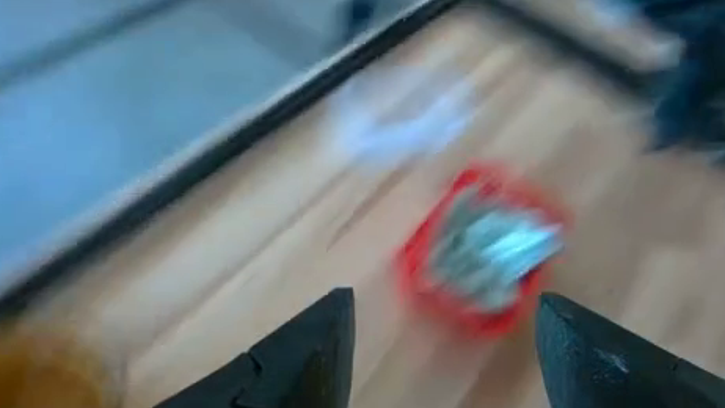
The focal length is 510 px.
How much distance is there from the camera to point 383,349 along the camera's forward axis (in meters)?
0.42

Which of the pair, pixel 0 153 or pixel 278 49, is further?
pixel 278 49

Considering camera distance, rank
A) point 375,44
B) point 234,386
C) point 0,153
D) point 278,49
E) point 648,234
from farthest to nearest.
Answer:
point 278,49 → point 0,153 → point 375,44 → point 648,234 → point 234,386

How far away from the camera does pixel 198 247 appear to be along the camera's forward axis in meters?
0.45

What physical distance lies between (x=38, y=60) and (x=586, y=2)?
5.939 feet

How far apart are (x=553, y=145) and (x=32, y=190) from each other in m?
1.53

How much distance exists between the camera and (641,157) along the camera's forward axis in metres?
0.57

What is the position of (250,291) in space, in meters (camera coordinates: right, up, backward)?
(-0.094, -0.074, -0.436)

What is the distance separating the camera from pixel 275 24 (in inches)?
81.96

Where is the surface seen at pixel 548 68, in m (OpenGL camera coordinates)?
(0.240, 0.175, -0.645)

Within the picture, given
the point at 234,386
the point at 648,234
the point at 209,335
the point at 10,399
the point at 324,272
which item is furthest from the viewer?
the point at 648,234

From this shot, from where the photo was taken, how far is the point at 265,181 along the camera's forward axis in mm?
500

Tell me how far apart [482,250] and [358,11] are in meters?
0.38

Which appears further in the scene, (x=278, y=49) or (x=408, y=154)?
(x=278, y=49)

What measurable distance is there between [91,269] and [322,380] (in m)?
0.41

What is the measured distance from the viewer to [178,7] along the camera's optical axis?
2062mm

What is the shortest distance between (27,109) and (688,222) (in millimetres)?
1873

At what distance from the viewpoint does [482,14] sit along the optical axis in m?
0.69

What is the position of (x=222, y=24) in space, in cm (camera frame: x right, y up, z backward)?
(-53.5, 68.9, -204.4)

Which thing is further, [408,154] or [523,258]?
[408,154]

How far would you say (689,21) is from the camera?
263 millimetres

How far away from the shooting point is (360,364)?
0.41 meters

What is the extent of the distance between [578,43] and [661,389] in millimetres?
695
